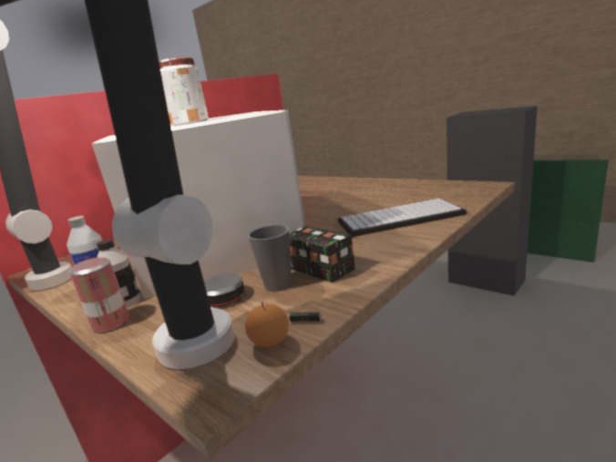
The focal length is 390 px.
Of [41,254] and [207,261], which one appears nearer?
[207,261]

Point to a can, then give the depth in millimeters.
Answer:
[224,290], 696 millimeters

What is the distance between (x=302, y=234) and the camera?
31.42 inches

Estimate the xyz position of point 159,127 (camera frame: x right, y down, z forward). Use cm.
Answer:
(-18.5, -12.9, 48.6)

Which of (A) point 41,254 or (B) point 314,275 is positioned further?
(A) point 41,254

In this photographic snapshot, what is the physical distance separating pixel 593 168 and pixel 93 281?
8.598 ft

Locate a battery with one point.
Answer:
(305,316)

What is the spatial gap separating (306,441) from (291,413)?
6.41 inches

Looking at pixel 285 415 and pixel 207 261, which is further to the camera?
pixel 285 415

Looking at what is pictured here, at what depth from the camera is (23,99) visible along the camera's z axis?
1.025 metres

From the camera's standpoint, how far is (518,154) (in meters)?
1.955

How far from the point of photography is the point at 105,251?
73.4 cm

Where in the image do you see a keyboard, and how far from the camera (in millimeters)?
[400, 217], 993 millimeters

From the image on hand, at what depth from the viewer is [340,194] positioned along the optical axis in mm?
1361

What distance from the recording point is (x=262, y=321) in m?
0.546

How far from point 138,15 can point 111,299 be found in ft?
1.486

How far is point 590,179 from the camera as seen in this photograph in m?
2.312

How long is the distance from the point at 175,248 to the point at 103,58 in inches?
9.29

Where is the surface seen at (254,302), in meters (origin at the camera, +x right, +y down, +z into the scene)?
(-0.099, 0.132, 0.711)

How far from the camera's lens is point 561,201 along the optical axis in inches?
96.22

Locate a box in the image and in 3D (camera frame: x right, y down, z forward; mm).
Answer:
(322, 253), at (26, 44, 733)
